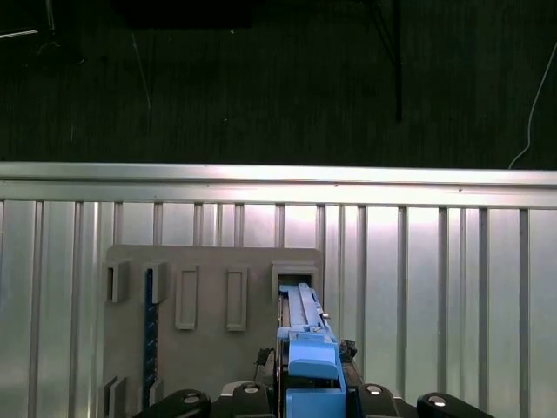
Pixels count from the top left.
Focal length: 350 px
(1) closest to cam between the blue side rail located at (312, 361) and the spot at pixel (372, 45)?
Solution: The blue side rail located at (312, 361)
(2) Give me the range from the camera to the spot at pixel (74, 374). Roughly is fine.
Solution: 13 inches
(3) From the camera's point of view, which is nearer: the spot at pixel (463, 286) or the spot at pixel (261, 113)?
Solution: The spot at pixel (463, 286)
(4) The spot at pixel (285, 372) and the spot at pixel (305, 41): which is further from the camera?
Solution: The spot at pixel (305, 41)
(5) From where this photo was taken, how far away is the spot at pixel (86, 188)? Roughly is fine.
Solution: 13 inches
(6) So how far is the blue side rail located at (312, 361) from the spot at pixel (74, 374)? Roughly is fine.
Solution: 12 inches
